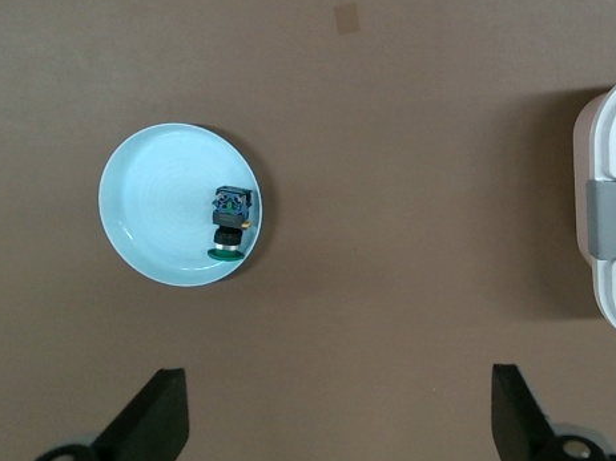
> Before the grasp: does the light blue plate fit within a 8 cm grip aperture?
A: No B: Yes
A
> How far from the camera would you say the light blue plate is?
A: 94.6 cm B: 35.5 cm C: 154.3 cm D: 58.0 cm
D
